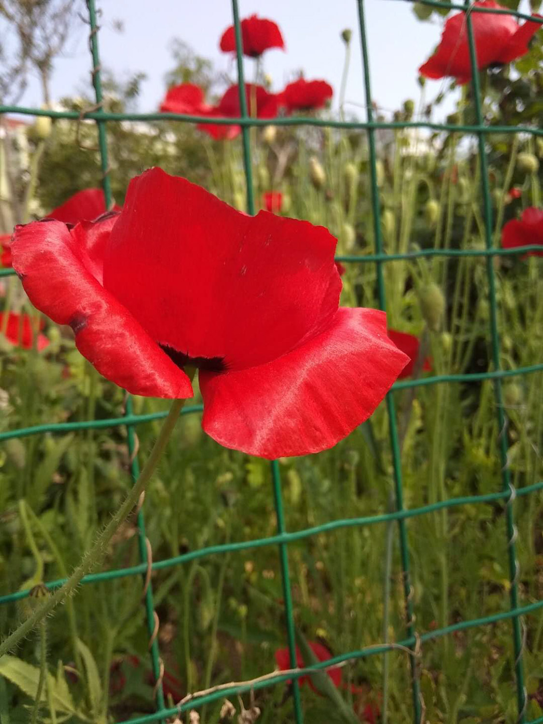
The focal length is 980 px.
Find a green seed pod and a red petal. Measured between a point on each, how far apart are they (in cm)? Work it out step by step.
Green seed pod: at (432, 305), depth ≈ 40.9 cm
Red petal: at (219, 273), depth ≈ 21.9 cm
Offset across the image ≈ 7.9 cm
Depth offset = 40.9 - 21.9 = 19.0 cm
Distance = √(offset across the image² + depth offset²) = √(7.9² + 19.0²) = 20.6 cm
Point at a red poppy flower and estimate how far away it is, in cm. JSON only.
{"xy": [217, 313], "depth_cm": 22.1}
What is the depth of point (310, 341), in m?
0.233
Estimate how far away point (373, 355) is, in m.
0.230
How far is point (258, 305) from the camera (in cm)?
22.2
